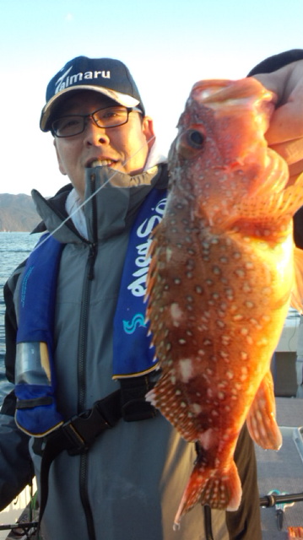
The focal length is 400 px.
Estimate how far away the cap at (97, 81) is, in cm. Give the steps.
Edges: (39, 118), (142, 100)
Physical span ≈ 18.3 cm
Span in pixels = √((142 - 39)² + (118 - 100)²) = 105 px
Distance = focal length × physical span / span in pixels = 400 × 18.3 / 105 = 69.7 cm
